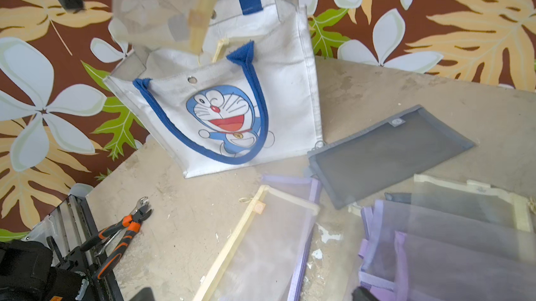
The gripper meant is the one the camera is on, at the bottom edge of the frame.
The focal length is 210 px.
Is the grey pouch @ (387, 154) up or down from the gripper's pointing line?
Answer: down
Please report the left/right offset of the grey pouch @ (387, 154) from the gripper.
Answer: 0.232 m to the right
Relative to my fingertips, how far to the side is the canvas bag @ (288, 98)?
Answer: 0.055 m to the right
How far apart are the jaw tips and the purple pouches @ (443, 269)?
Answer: approximately 0.249 m
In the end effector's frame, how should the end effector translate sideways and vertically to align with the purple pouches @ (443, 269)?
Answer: 0.205 m to the right, 0.096 m down
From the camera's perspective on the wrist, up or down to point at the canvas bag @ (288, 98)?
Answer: up
